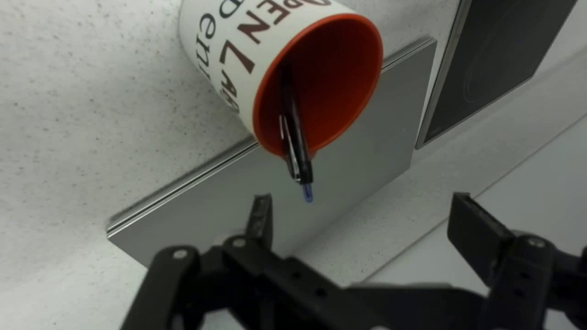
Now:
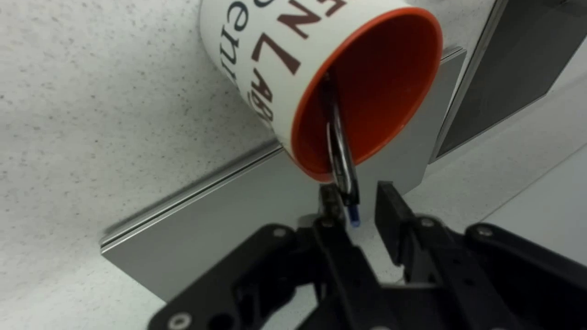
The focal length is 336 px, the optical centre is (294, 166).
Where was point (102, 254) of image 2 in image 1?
[109, 239]
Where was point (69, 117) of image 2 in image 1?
[72, 118]
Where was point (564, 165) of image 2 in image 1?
[552, 145]
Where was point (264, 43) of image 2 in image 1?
[228, 48]
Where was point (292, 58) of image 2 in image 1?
[249, 61]
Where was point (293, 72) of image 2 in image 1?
[250, 72]
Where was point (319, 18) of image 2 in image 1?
[268, 26]
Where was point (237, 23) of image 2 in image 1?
[207, 32]
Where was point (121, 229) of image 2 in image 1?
[124, 216]
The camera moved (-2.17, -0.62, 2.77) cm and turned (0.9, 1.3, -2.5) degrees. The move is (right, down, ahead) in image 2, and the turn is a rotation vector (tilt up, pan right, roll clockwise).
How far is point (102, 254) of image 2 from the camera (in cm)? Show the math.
In image 1: (109, 239)
Lens distortion: small
Corrected for the turn = (109, 239) rotated by (-0.9, -1.3, 2.5) degrees = (95, 237)
Disparity in y = 237 - 254 = -17 px
Pixels from centre = 237 - 166 = 71 px
Depth = (focal length * move down - pixels from centre * move ahead) / disparity = (336 * (-0.62) - 71 * 2.77) / (-17) = (-208.32 - 196.67) / (-17) = -404.99 / (-17) = 23.8 cm
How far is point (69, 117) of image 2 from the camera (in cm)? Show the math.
In image 1: (72, 118)
Lens distortion: small
Corrected for the turn = (72, 118) rotated by (-0.9, -1.3, 2.5) degrees = (64, 113)
Disparity in x = 64 - 69 = -5 px, too small to triangulate
Estimated depth ~ 17.9 cm
